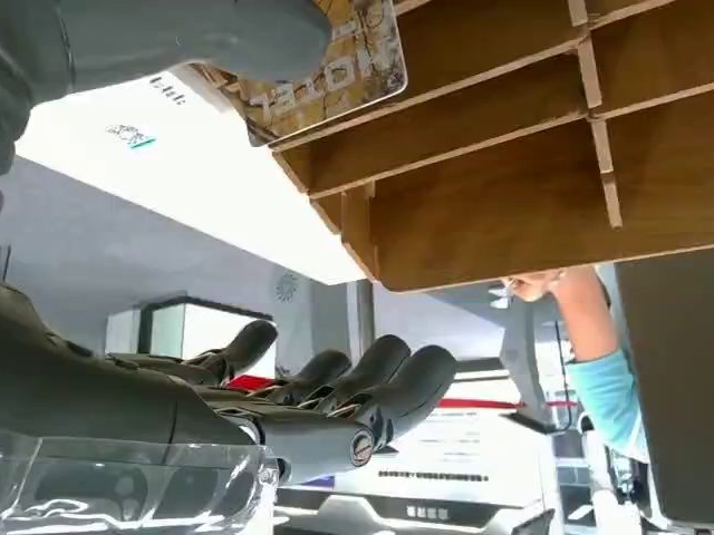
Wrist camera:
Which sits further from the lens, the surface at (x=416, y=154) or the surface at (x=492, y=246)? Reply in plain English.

Farther: the surface at (x=492, y=246)

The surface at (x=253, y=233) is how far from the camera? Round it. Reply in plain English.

About 49cm.

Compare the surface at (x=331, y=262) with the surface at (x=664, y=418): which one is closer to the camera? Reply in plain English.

The closer one is the surface at (x=664, y=418).

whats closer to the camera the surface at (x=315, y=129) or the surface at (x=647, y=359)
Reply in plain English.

The nearer one is the surface at (x=315, y=129).

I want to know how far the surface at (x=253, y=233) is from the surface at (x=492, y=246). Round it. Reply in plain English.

They're about 33cm apart.

